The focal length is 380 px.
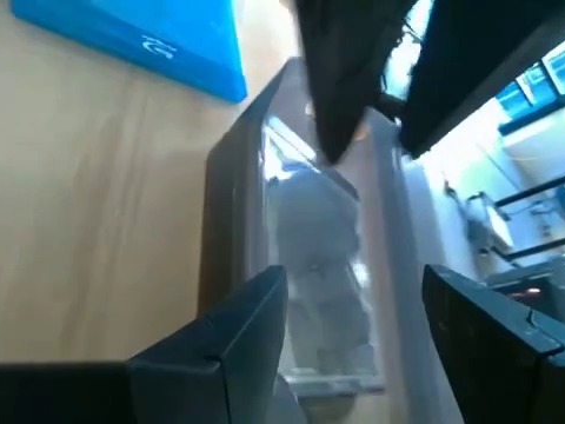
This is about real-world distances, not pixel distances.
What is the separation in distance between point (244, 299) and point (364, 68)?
58 millimetres

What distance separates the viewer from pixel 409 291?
0.349m

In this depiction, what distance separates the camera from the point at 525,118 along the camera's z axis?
3.132 metres

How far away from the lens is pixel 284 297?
100 mm

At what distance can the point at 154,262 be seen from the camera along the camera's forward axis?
0.662 ft

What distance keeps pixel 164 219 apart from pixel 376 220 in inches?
8.84

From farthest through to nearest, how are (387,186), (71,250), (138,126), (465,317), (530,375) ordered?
1. (387,186)
2. (138,126)
3. (71,250)
4. (465,317)
5. (530,375)

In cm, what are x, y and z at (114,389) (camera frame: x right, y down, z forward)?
(-1.6, 1.7, 3.7)

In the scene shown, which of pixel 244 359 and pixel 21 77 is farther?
pixel 21 77

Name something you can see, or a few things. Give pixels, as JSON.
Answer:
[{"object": "smoky grey bin", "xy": [234, 177]}]

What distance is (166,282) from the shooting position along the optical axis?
20.2 cm

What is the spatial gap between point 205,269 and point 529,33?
183 millimetres

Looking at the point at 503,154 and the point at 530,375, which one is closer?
the point at 530,375

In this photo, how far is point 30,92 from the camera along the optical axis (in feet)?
0.625

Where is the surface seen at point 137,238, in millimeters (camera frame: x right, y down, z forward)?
(-72, 13, 200)

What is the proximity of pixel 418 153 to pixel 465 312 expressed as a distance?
0.067 meters

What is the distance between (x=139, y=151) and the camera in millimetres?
219

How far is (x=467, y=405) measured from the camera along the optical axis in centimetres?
7.7
